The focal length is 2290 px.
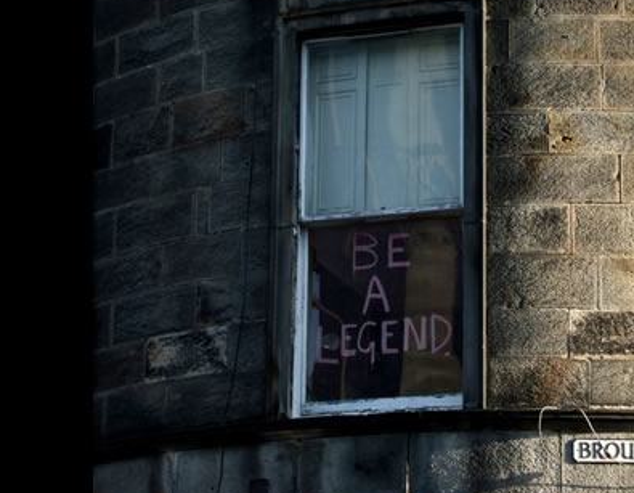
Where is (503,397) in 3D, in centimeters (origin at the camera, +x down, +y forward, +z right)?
(78, 1181, 96)

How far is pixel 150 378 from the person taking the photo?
41.5 feet

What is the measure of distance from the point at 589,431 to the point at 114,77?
360cm

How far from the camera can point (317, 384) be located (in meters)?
12.3

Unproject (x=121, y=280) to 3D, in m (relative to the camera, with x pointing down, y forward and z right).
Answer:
(0.19, 12.96, -1.10)

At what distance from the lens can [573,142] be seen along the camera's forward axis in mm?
12105

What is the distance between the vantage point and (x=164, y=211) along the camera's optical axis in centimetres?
1286

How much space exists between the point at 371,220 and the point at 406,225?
20 cm

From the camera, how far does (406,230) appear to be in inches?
484

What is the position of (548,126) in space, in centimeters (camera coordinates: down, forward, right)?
(-64, 1215, 123)

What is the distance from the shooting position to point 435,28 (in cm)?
1248

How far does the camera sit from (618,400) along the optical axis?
11.7 meters

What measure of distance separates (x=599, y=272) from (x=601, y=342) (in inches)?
15.1

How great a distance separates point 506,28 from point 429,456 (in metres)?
2.37

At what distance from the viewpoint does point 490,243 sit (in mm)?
12036

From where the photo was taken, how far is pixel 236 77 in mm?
12795

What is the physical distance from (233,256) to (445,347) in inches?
51.6

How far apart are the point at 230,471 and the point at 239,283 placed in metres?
1.04
